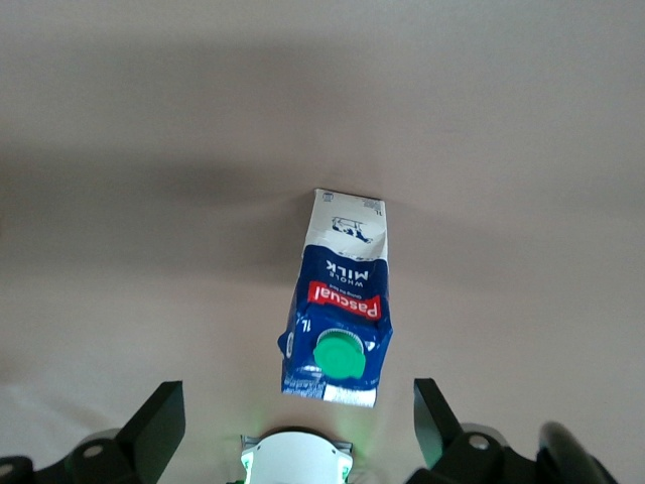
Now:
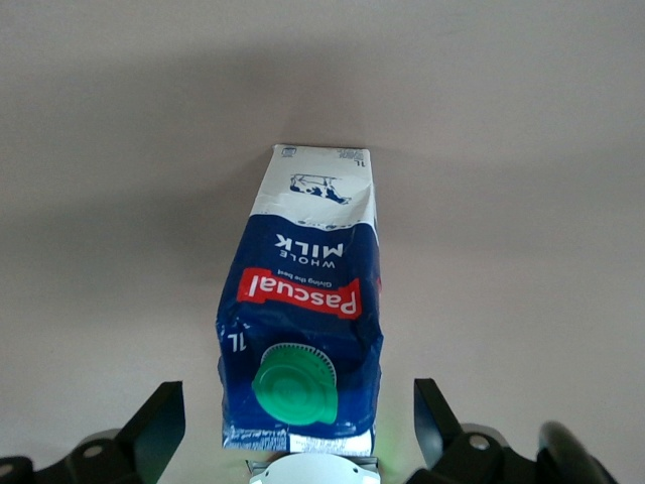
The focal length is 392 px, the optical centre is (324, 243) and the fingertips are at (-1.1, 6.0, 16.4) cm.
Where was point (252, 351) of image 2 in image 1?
[314, 331]
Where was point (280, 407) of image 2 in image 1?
[329, 366]
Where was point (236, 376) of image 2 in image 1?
[302, 345]
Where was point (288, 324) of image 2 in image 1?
[338, 318]
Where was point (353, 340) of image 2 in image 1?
[375, 332]
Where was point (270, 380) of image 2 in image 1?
[325, 350]
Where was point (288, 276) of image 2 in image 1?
[336, 289]
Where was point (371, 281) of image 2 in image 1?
[386, 298]
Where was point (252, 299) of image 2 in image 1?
[317, 301]
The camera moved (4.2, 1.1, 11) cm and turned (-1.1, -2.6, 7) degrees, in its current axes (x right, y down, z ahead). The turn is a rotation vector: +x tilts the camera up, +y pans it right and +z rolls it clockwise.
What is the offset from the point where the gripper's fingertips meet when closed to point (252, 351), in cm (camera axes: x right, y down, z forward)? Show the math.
In image 1: (314, 331)
Lens distortion: small
With the camera's turn undone = (314, 331) rotated by (1.1, 2.6, -7) degrees = (342, 323)
Shift in x = 342 - 252 = 90 px
Pixels from centre = 342 - 324 = 18 px
Depth = (focal length * move right - pixels from centre * move ahead) / shift = (392 * 4.2 - 18 * 11) / 90 = (1646.4 - 198) / 90 = 1448.4 / 90 = 16.1 cm
Right of the camera = (x - centre x) * depth / focal length = (252 - 324) * 16.1 / 392 = -3.0 cm
Down from the camera = (y - centre y) * depth / focal length = (351 - 243) * 16.1 / 392 = 4.4 cm
Offset = (right, down, depth) - fingertips = (-3.0, 4.4, 16.1) - (-1.1, 6.0, 16.4) = (-1.9, -1.6, -0.3) cm
Between the fingers? maybe
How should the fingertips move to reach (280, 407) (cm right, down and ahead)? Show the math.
In image 1: (329, 366)
Lens distortion: small
With the camera's turn undone = (329, 366) rotated by (1.1, 2.6, -7) degrees = (361, 355)
Shift in x = 361 - 280 = 81 px
Pixels from centre = 361 - 324 = 37 px
Depth = (focal length * move right - pixels from centre * move ahead) / shift = (392 * 4.2 - 37 * 11) / 81 = (1646.4 - 407) / 81 = 1239.4 / 81 = 15.3 cm
Right of the camera = (x - centre x) * depth / focal length = (280 - 324) * 15.3 / 392 = -1.7 cm
Down from the camera = (y - centre y) * depth / focal length = (407 - 243) * 15.3 / 392 = 6.4 cm
Offset = (right, down, depth) - fingertips = (-1.7, 6.4, 15.3) - (-1.1, 6.0, 16.4) = (-0.6, 0.4, -1.1) cm
Between the fingers? yes
